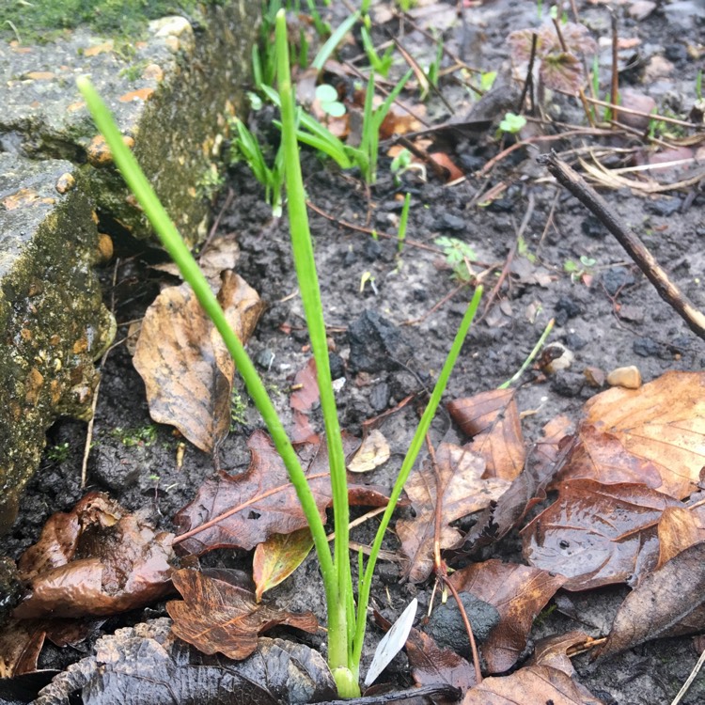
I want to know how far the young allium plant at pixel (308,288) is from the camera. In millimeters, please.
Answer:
Estimated at 295 millimeters.
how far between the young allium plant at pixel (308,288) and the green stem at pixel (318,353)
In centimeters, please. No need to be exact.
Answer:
2 centimeters
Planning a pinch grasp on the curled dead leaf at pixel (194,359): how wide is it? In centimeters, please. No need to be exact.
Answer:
It measures about 5 centimeters.
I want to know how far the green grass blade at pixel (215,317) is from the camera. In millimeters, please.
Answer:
The depth is 279 millimeters.
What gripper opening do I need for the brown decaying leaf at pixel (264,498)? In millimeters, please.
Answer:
Probably around 41 millimeters.
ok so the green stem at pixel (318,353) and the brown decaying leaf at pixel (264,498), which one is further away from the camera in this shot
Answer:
the brown decaying leaf
